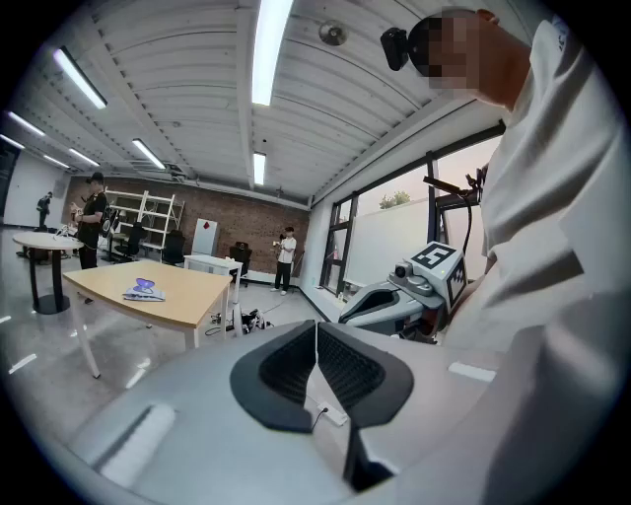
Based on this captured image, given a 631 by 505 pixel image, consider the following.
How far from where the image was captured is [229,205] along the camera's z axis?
13.689 ft

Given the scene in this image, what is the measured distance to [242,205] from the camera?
431.3cm

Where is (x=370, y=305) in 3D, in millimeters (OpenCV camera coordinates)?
(87, 86, 214)

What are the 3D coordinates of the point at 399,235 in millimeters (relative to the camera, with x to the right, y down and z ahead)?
(1204, -202, 1919)

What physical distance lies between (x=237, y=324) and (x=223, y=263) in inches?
43.22

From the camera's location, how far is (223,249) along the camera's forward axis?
4156 mm

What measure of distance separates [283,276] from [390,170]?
3.509 meters

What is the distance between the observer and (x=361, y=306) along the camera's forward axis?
0.199 meters

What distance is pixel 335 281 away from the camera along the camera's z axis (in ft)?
11.504

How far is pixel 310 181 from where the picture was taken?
12.018 ft

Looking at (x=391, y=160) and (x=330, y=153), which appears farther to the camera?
(x=330, y=153)

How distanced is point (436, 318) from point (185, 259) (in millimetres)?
2901

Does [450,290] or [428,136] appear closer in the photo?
[450,290]

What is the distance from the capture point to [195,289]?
0.869m

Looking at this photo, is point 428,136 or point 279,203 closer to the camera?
point 428,136

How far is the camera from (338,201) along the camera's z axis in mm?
3912

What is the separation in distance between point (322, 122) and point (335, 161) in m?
0.945

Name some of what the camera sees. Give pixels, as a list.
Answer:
- pack [144, 290]
